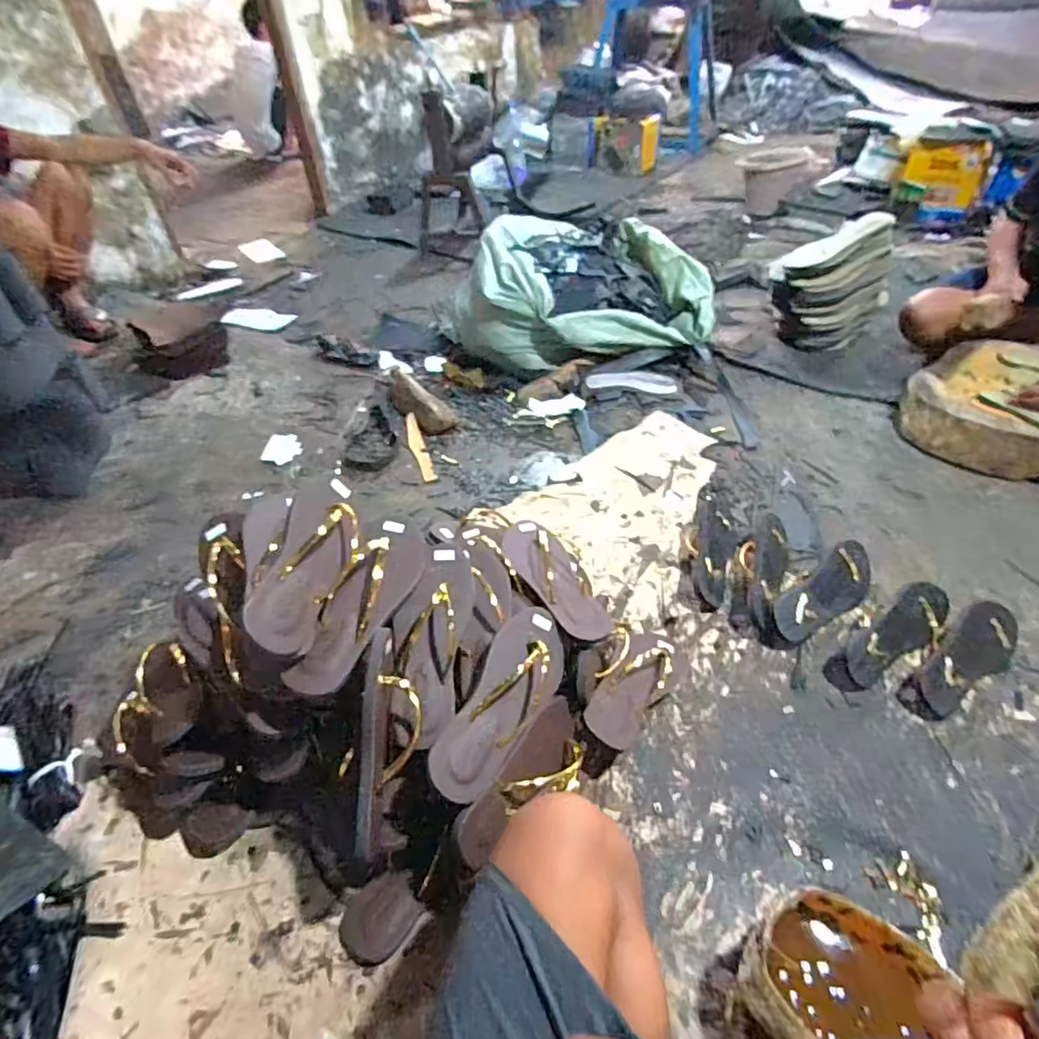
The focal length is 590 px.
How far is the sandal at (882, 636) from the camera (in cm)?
84.9
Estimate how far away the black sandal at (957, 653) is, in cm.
81.7
